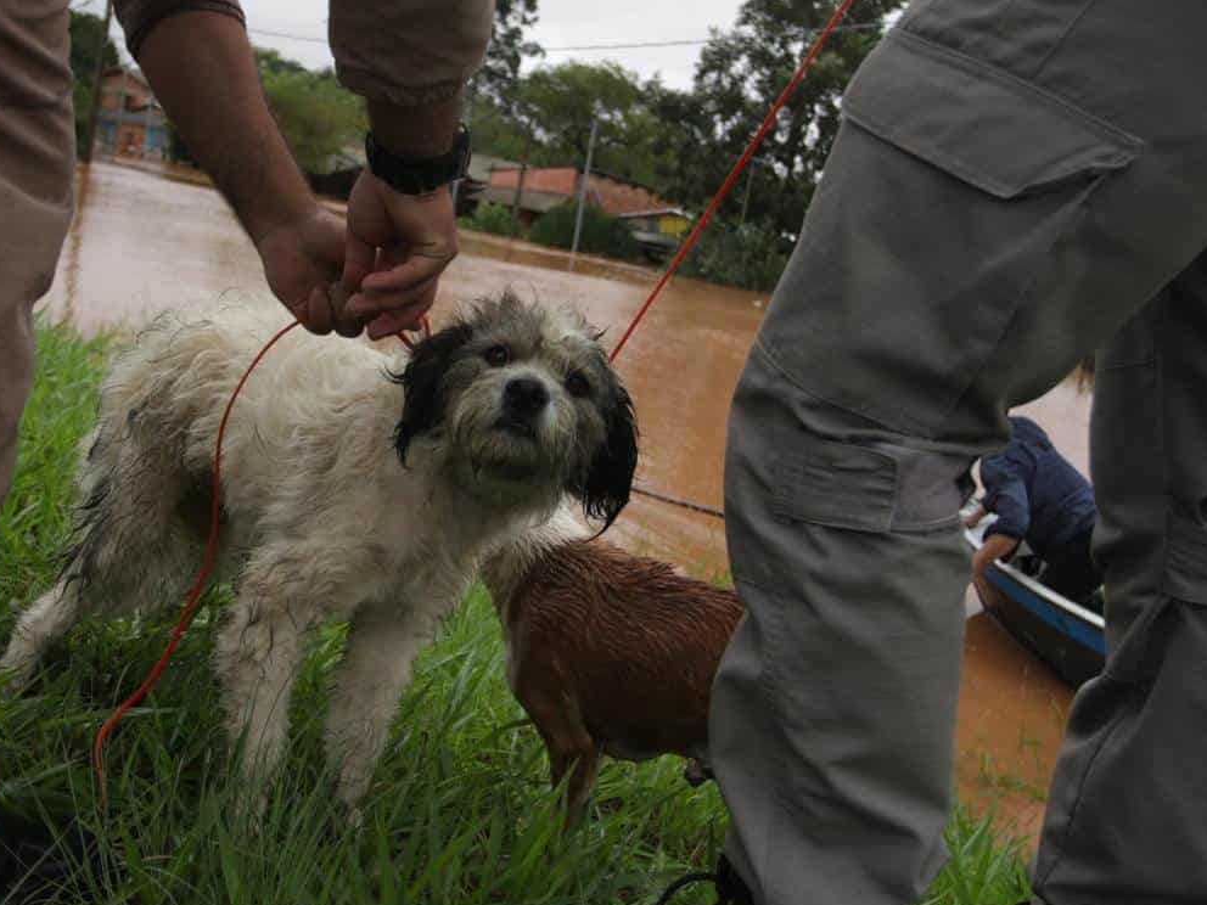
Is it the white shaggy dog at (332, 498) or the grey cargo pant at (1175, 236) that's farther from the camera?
white shaggy dog

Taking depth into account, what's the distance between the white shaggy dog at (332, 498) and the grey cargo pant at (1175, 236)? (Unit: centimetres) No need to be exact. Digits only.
76

